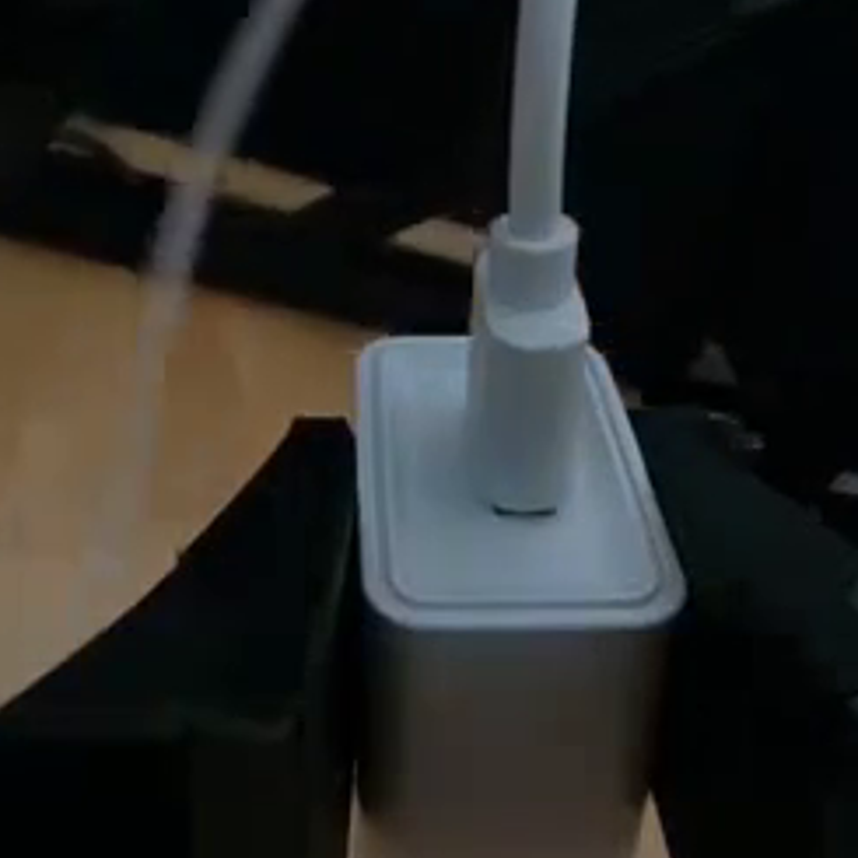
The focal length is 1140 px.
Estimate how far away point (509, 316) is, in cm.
8.6
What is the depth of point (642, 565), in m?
0.08
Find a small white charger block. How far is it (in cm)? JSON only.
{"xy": [520, 600], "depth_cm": 8.0}
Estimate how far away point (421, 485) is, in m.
0.09
